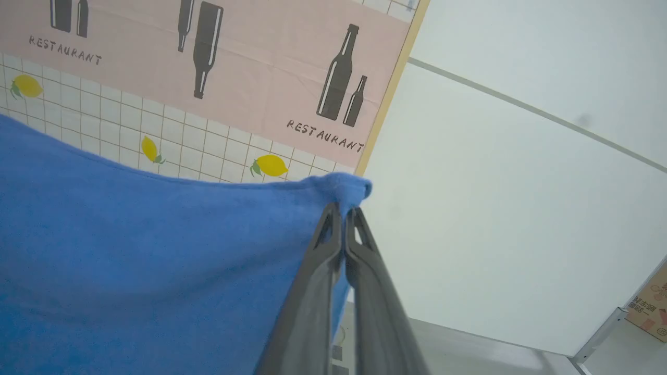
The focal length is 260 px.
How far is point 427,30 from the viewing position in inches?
24.86

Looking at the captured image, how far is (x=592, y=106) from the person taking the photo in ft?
2.218

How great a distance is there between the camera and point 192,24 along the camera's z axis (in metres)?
0.493

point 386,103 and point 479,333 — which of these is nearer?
point 386,103

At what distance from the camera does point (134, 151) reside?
0.587m

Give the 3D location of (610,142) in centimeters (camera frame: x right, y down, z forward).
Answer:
(80.4, -12.6, 70.8)

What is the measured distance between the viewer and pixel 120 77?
531mm

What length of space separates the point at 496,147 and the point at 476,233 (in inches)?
11.08

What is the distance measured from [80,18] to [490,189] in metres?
1.090

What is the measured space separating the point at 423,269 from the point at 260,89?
751 mm

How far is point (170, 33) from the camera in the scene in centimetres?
50.0

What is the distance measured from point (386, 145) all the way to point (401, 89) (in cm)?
15.2

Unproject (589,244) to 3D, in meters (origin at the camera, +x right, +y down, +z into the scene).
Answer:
(0.853, 0.197, 0.823)

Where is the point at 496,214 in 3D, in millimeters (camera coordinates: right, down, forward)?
(509, 91, 795)

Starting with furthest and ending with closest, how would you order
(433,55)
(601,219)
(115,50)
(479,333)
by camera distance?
(479,333)
(601,219)
(433,55)
(115,50)

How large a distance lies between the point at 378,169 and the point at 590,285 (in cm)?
89.3

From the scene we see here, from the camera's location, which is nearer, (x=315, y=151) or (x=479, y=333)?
(x=315, y=151)

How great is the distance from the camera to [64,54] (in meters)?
0.517

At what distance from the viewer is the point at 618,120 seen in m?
0.686

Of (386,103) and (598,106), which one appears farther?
(598,106)

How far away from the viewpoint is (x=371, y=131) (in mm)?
551

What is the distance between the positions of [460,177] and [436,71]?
31.1cm

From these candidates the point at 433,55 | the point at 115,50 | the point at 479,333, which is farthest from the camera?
the point at 479,333
